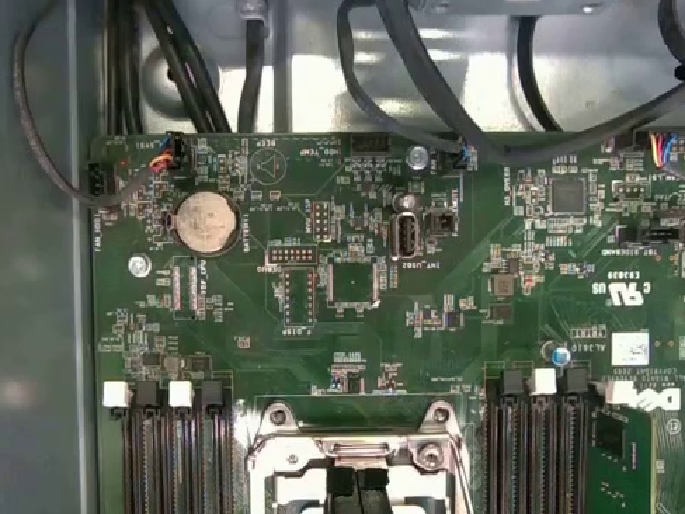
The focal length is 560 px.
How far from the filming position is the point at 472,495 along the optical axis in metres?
0.190

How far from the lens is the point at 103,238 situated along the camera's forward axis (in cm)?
18.7

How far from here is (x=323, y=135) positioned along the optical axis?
0.624 ft

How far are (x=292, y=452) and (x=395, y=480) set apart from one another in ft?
0.116

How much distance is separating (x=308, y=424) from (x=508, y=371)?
6.9 centimetres

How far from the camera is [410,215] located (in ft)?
0.583

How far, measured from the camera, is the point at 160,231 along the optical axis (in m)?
0.188

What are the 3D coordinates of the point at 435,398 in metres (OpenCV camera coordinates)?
(0.032, 0.049, 0.191)

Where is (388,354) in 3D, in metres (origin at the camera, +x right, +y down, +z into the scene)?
(0.016, 0.033, 0.191)

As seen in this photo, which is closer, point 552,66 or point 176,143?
point 176,143

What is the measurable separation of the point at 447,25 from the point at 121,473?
0.642 ft

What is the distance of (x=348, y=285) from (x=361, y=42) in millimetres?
88

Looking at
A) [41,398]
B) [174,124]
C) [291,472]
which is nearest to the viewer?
[41,398]

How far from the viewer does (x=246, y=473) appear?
187 millimetres

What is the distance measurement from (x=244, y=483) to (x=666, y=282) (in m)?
0.161

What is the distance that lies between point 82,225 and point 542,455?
174mm

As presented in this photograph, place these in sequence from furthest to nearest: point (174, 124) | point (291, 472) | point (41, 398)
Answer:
point (174, 124) → point (291, 472) → point (41, 398)

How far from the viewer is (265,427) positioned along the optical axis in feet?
0.615

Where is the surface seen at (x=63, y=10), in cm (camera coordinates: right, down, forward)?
(-8.7, -7.7, 17.2)

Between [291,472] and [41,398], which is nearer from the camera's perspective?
[41,398]

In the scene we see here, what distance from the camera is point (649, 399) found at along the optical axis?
19.4cm

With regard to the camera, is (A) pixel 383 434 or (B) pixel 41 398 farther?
(A) pixel 383 434

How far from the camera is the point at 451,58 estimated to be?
0.673ft
